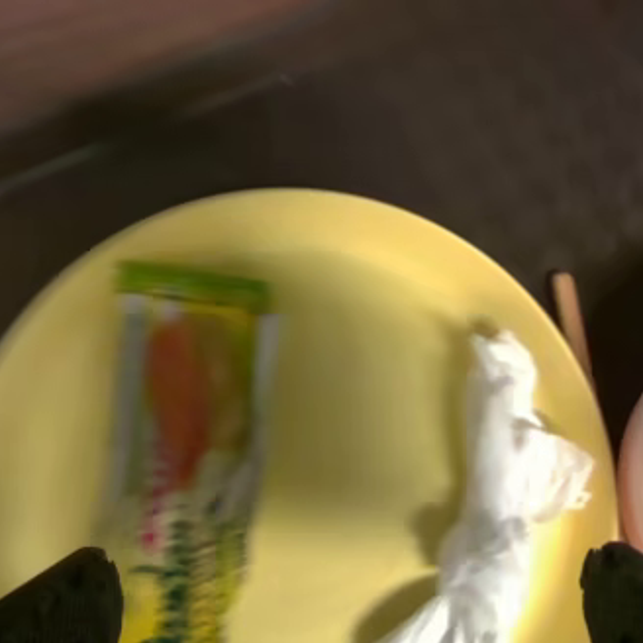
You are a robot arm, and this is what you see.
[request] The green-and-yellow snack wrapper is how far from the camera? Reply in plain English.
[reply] It's 18.5 cm away.
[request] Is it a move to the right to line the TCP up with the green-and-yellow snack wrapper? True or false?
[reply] False.
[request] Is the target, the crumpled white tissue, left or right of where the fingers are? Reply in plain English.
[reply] Hmm, right.
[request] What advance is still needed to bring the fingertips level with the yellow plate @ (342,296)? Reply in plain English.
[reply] About 12.6 cm along the axis.
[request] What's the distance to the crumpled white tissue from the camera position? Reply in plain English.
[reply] Roughly 17.3 cm from the viewpoint.
